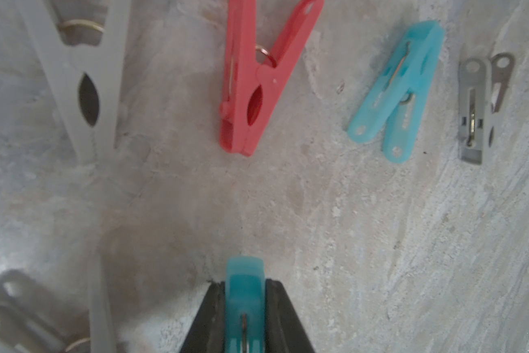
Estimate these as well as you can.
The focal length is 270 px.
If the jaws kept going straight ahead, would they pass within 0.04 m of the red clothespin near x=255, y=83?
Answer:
No
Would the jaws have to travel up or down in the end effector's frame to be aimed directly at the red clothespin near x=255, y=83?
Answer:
Up
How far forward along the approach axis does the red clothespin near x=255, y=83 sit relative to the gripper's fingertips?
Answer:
19 mm
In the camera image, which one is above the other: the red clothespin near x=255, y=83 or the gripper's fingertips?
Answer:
The red clothespin near x=255, y=83
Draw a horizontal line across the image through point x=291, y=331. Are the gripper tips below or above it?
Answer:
Above
